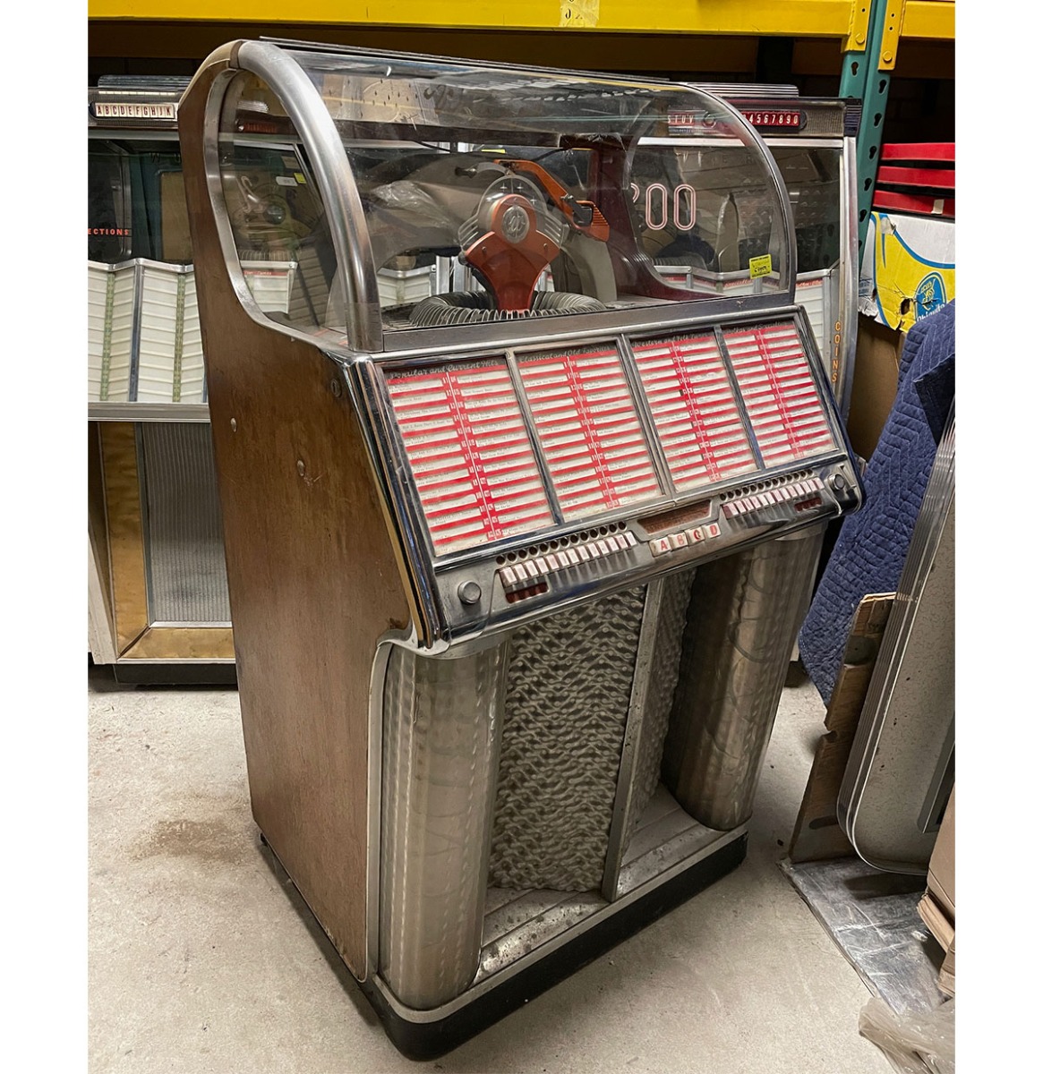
<question>distance from camera to the black base trim at pixel (549,965)?</question>
<answer>about 2.12 m</answer>
<question>Work out how long the curved glass dome at pixel (484,197) is.</question>
<answer>about 0.83 m</answer>
<question>checking depth order, the curved glass dome at pixel (484,197) or the blue moving blanket nearer the camera?</question>
<answer>the curved glass dome</answer>
